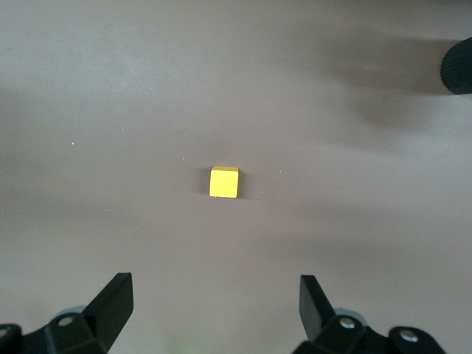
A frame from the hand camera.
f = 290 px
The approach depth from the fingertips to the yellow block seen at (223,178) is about 14.0 in.
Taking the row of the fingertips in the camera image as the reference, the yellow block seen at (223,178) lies above it.
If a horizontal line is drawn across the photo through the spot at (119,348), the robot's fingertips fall above it.
